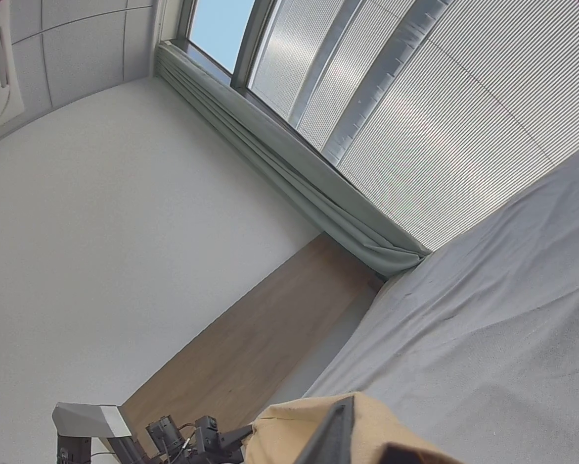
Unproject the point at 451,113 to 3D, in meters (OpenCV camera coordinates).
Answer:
(0.634, -0.518, 0.879)

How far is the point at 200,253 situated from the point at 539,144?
157.5 cm

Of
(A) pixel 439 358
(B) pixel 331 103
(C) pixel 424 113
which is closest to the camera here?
(A) pixel 439 358

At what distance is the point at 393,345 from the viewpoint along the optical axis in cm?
62.9

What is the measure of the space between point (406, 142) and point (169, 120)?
1.597 m

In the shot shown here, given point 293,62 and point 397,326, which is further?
point 293,62

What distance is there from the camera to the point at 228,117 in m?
1.602

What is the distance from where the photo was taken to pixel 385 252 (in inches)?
48.40

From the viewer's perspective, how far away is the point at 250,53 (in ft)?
4.943

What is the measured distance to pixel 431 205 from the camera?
43.02 inches

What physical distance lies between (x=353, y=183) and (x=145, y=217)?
3.635 feet

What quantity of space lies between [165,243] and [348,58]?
1240mm

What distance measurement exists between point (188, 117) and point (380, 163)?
144.1 cm

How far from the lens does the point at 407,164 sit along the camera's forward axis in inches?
43.56

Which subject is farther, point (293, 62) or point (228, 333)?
point (293, 62)

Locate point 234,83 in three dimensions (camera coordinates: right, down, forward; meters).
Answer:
(-0.413, -1.002, 1.681)

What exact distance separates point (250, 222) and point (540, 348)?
139.1 centimetres

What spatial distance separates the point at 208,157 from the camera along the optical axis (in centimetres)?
166.3

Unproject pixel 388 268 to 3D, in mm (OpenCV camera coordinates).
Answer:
(503, 181, 1237)

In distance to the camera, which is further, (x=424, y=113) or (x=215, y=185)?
(x=215, y=185)

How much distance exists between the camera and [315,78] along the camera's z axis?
4.173ft

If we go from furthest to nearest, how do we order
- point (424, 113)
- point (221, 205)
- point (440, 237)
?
1. point (221, 205)
2. point (440, 237)
3. point (424, 113)

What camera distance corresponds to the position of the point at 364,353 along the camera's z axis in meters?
0.755
